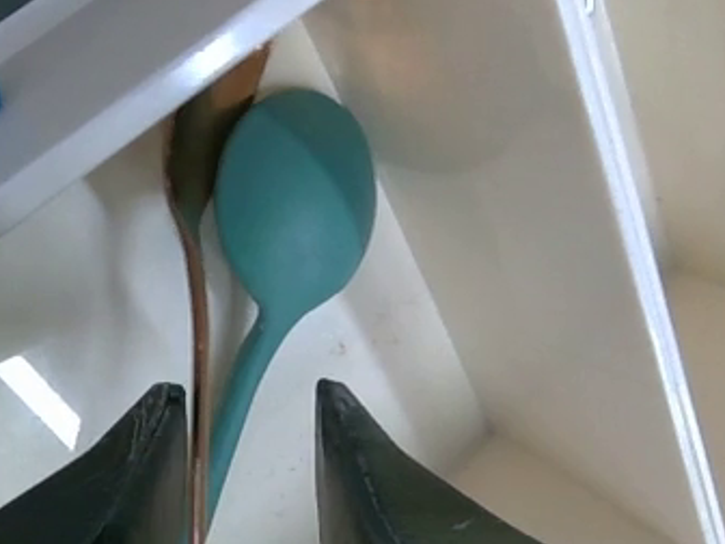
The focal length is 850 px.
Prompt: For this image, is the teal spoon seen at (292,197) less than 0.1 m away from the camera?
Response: no

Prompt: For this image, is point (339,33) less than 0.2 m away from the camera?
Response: yes

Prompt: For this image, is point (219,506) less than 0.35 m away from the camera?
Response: yes

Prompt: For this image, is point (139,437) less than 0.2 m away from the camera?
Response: yes

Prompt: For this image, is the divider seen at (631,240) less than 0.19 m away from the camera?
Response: yes

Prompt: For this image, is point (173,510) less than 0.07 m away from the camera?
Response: no

